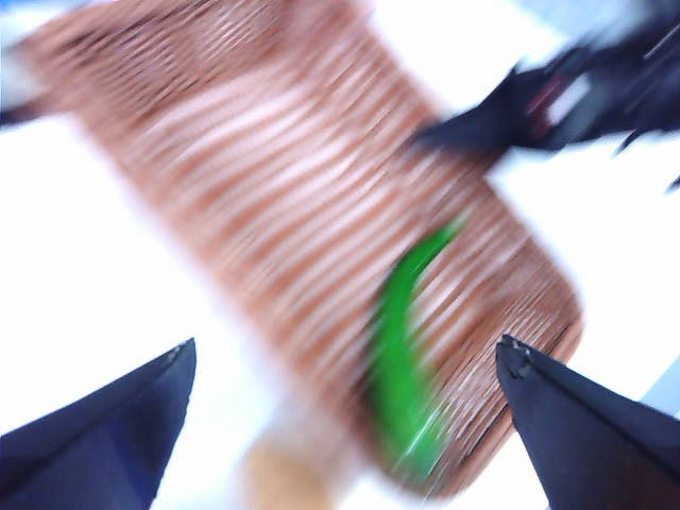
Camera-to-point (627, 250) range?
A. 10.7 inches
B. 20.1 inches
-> B
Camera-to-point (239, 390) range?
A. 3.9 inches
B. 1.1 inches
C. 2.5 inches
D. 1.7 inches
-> A
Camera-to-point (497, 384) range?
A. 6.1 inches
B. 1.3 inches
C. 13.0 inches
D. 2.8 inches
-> C
